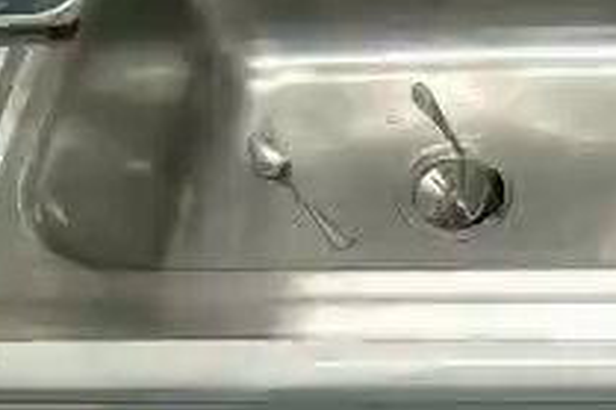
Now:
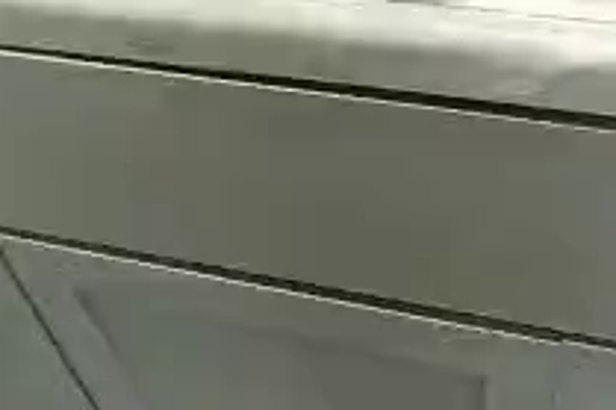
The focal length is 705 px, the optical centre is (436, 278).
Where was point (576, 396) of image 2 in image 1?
out of view
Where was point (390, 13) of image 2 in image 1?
[108, 362]
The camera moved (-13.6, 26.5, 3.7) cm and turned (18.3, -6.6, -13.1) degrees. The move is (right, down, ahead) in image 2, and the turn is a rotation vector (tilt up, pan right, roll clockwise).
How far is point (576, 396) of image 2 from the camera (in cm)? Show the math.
Match in image 1: out of view, so can't triangulate
Estimated depth ≈ 49.9 cm
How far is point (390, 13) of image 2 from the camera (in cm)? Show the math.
Match in image 1: (108, 362)
Lens distortion: small
With the camera's turn undone = (108, 362) rotated by (-18.3, 6.6, 13.1) degrees = (145, 522)
Disparity in y = 522 - 13 = 509 px
Pixels from centre = 522 - 278 = 244 px
Depth = (focal length · move down - pixels from centre · move ahead) / disparity = (705 · 26.5 - 244 · 3.7) / 509 = (18682.5 - 902.8) / 509 = 17779.7 / 509 = 34.9 cm
